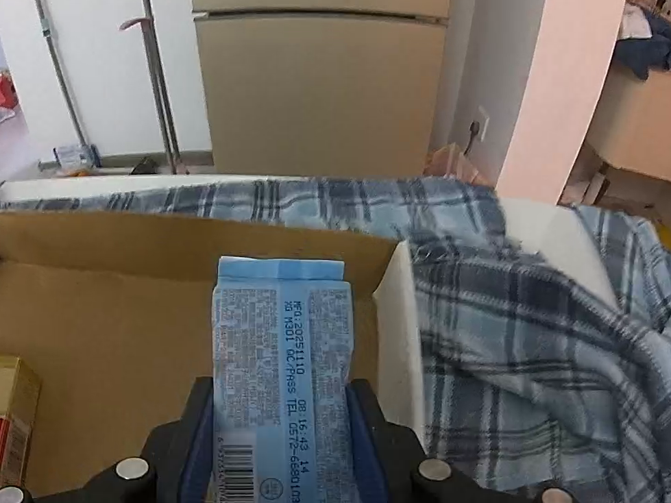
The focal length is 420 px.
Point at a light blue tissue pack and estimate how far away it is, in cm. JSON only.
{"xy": [284, 316], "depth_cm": 11.6}
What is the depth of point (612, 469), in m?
0.130
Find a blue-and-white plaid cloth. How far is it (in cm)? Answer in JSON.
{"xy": [543, 382], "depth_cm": 16.0}
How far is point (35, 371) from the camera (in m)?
0.177
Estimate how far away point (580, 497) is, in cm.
12.8
